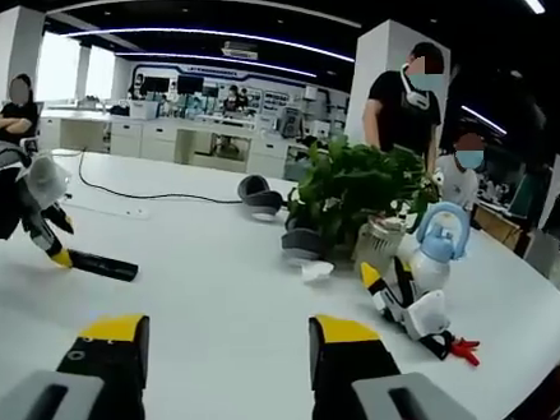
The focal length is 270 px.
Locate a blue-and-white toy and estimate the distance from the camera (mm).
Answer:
[434, 238], 505 mm

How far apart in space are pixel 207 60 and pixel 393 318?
188.37 inches

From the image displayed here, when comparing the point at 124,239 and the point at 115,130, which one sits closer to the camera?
the point at 124,239

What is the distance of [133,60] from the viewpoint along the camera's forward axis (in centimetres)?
389.1

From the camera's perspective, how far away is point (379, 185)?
0.58 metres

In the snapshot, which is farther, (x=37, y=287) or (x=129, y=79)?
(x=129, y=79)

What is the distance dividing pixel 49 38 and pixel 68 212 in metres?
4.00

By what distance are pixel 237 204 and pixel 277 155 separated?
1637mm

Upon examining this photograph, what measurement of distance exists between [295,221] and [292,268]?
134 millimetres

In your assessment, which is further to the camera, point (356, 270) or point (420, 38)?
point (420, 38)

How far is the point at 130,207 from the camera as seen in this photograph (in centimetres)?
63.7

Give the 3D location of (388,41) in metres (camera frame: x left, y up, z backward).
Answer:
(-0.972, 1.356, -1.793)

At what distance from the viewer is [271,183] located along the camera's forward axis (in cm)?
113.0

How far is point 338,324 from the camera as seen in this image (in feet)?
0.35

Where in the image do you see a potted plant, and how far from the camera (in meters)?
[353, 192], 0.575 meters

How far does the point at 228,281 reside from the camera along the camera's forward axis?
47.1cm

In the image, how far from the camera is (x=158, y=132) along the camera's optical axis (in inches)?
87.65

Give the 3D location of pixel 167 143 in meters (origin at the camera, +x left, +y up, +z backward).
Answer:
(1.024, 0.616, -2.275)

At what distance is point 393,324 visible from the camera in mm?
450
